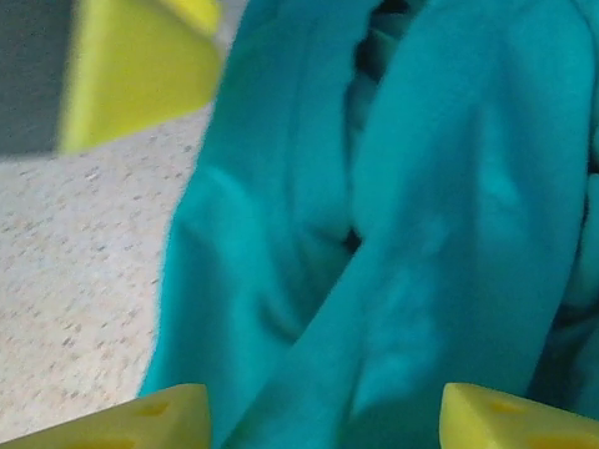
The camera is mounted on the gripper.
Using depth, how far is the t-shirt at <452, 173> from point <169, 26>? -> 7.1 cm
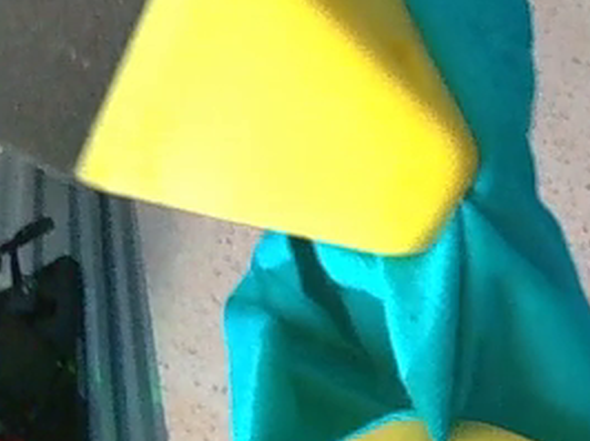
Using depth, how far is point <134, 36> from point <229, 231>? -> 46.6 cm
